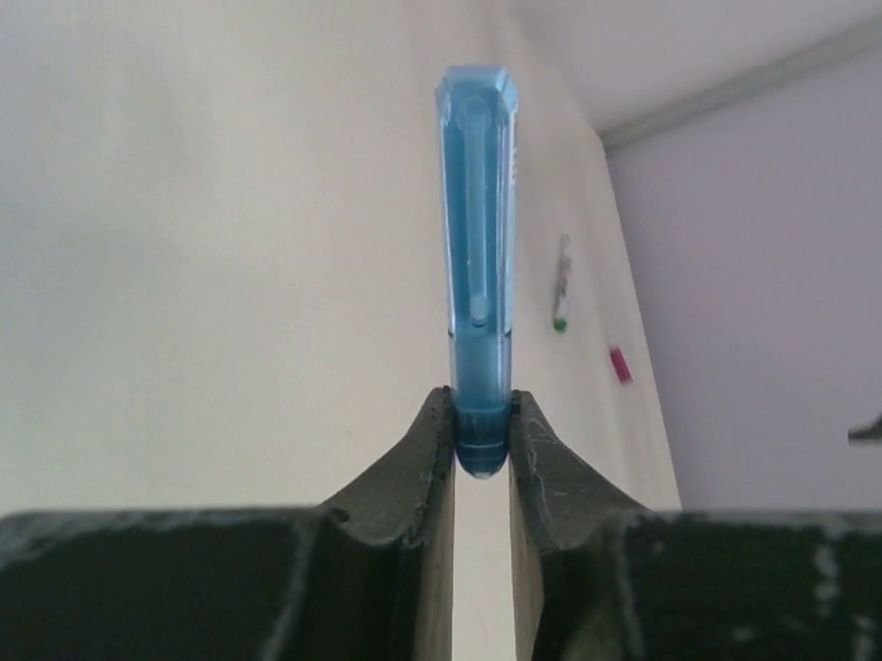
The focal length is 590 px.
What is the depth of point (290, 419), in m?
0.233
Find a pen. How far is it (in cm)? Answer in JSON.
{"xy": [477, 90], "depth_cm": 9.8}
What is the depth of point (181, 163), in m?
0.218
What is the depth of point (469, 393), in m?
0.125
